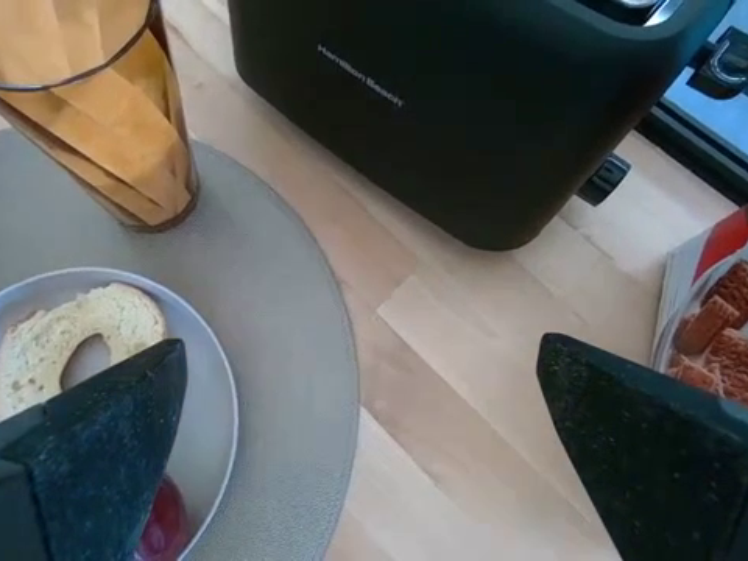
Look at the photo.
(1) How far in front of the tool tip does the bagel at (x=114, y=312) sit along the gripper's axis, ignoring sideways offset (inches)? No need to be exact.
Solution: Still 7 in.
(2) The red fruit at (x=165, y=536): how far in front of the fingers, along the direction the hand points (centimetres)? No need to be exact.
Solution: Roughly 9 cm.
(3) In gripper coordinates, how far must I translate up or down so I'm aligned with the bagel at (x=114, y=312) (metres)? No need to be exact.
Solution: The up/down move of the end effector in its own frame that lines it up with the bagel at (x=114, y=312) is 0.07 m down.
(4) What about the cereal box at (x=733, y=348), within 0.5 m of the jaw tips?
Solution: yes
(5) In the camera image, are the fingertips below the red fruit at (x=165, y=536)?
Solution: No.
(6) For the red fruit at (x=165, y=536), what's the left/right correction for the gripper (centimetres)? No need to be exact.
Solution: 9 cm to the left or so.
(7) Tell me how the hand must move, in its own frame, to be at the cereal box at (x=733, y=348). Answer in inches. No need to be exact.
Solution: Move 7 in to the right, 2 in down and 5 in forward.
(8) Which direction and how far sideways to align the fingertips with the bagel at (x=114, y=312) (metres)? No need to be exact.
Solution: 0.13 m to the left or so.
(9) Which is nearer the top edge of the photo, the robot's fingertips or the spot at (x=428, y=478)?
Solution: The robot's fingertips are nearer the top of the photo than the spot at (x=428, y=478).
